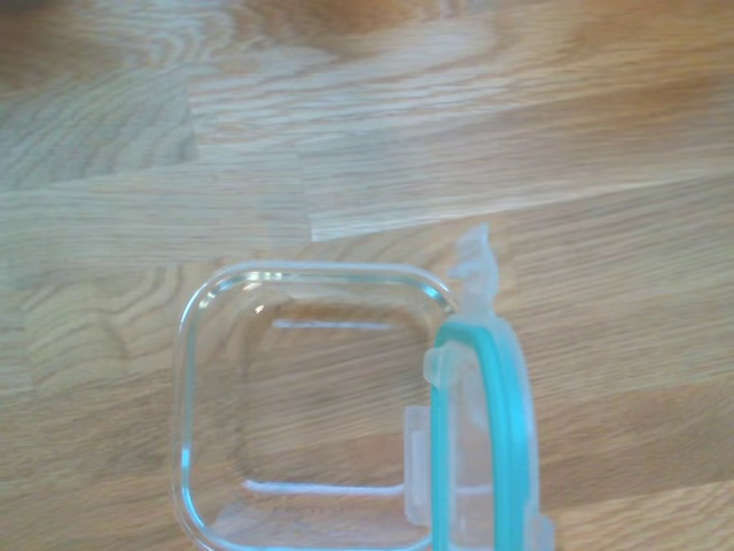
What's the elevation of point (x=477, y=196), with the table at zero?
Its height is 0.0 cm.
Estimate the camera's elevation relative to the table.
The camera is at 35.2 cm.
